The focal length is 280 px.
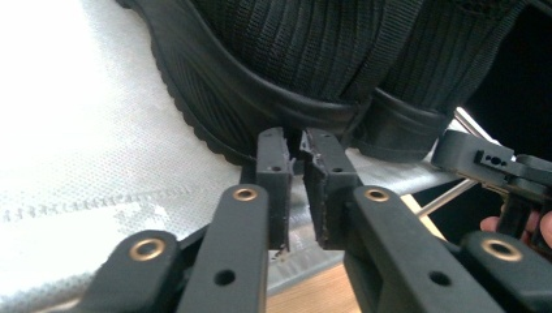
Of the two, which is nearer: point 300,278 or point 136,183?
point 136,183

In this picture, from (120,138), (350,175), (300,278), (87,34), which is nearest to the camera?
(350,175)

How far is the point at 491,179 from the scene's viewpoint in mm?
178

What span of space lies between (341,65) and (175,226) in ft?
0.32

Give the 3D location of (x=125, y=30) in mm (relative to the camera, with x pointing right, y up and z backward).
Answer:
(-107, 90, -200)

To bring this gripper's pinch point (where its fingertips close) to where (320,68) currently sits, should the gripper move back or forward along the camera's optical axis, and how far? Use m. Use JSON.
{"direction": "forward", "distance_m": 0.020}

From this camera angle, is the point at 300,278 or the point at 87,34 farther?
the point at 300,278

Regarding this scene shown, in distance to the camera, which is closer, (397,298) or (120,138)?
(397,298)

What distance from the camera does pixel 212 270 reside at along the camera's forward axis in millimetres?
52

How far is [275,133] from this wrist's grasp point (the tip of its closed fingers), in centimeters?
1.0

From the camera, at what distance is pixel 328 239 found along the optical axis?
0.296ft

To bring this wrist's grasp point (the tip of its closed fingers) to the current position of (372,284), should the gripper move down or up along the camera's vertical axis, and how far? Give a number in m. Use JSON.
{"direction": "down", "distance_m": 0.037}

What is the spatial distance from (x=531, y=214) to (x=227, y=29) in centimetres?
23.8

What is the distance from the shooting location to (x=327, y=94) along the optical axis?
0.436 ft

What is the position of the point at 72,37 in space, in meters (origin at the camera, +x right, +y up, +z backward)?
(-0.128, 0.075, -0.176)

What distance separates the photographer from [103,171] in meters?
0.12

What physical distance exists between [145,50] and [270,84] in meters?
0.12

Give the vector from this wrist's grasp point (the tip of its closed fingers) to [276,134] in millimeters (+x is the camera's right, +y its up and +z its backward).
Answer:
(-5, 4, -5)

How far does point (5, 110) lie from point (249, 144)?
0.346 ft

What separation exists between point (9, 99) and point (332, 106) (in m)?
0.14

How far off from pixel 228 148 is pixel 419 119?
4.69 inches

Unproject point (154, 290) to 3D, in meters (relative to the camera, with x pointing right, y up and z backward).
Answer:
(-0.021, -0.023, -0.048)

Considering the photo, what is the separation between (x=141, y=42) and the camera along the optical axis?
0.20 meters

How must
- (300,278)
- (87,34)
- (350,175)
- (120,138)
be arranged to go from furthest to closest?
(300,278) → (87,34) → (120,138) → (350,175)

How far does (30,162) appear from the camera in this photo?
105 mm

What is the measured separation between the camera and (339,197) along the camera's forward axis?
3.38 inches

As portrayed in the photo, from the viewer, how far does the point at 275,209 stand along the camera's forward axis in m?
0.09
